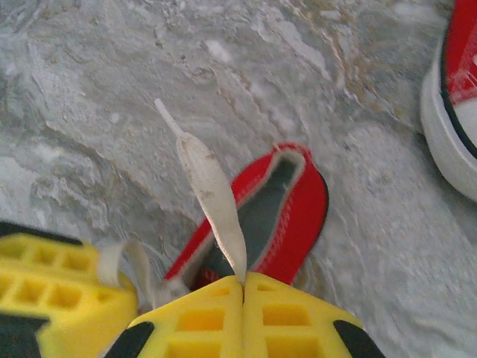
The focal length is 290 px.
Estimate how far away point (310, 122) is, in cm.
21.6
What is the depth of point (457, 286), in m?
0.168
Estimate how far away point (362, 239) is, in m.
0.188
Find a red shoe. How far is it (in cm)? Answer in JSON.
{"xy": [280, 192], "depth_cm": 14.6}
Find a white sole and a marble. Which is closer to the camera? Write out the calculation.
White sole: pixel (456, 163), depth ≈ 15.4 cm
Marble: pixel (250, 74), depth ≈ 24.1 cm
Comparison: 15.4 < 24.1
Closer: white sole
